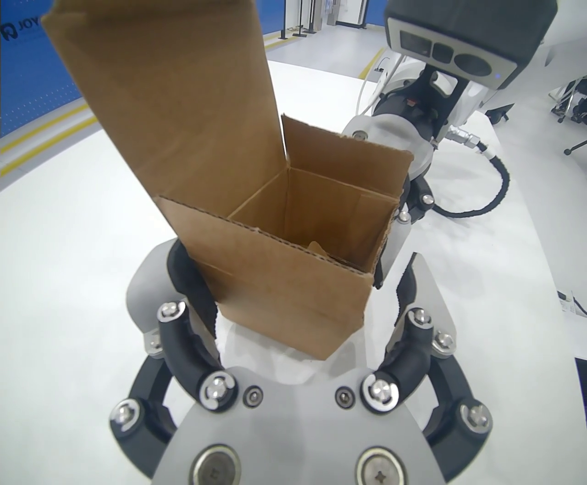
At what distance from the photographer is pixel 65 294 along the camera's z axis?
0.16 metres

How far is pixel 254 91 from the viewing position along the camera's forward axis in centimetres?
10.8

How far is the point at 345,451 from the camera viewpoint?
4.6cm

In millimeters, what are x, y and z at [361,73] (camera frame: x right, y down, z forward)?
(746, -2035, 2556)

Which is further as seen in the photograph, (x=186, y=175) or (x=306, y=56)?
(x=306, y=56)

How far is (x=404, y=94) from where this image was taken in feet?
0.58

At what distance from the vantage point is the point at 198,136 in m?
0.09

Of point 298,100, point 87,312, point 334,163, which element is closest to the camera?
point 334,163

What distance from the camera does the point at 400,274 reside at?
7.66 inches

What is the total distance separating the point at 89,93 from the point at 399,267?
21.7 cm

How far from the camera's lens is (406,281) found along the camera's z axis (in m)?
0.10

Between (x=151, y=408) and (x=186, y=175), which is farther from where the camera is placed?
(x=186, y=175)

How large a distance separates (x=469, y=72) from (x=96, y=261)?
0.934 ft

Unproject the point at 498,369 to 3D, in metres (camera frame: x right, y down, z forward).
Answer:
(0.146, 0.093, 0.149)

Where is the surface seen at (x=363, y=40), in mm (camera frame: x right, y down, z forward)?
(1130, -3588, 3690)

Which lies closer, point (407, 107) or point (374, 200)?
point (374, 200)

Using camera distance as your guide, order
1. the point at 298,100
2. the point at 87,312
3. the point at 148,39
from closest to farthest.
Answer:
the point at 148,39, the point at 87,312, the point at 298,100

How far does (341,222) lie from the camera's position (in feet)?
0.50

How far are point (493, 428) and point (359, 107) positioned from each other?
46.4 cm

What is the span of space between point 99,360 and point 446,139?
1.662 feet

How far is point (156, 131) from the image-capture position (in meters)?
0.08

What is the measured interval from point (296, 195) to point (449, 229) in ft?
0.60

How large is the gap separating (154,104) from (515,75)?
145 mm
